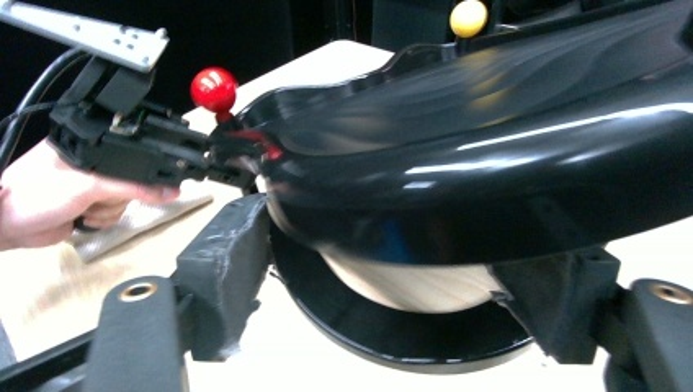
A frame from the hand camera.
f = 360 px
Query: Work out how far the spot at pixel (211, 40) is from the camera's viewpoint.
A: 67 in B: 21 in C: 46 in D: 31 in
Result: C
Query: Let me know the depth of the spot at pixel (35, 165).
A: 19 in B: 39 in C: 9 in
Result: C
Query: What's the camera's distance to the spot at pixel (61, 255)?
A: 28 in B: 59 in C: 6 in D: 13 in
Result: D
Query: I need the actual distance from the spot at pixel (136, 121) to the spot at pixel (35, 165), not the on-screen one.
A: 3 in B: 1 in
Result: A
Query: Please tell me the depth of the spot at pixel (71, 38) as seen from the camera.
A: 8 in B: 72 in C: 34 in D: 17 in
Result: A
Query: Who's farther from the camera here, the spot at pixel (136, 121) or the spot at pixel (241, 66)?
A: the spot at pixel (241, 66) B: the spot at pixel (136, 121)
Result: A
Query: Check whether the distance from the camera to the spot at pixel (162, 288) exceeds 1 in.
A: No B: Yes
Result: B
